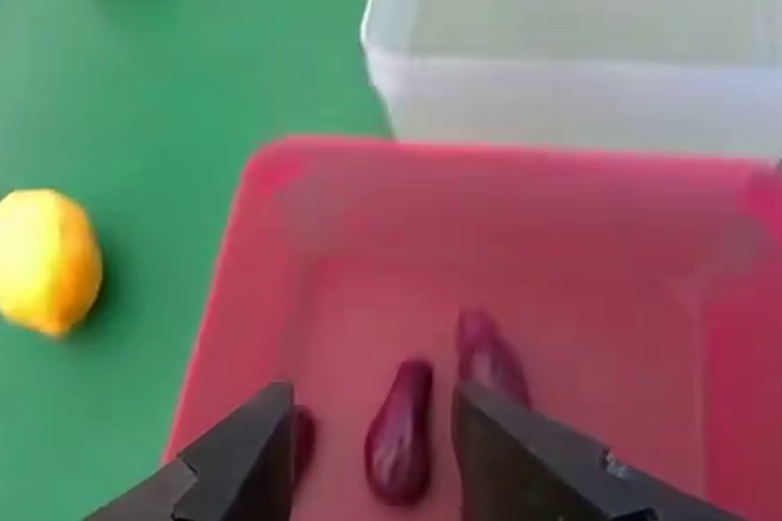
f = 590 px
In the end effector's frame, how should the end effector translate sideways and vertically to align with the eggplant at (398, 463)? right 1.8 cm; down 6.8 cm
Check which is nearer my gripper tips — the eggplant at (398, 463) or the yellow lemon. eggplant
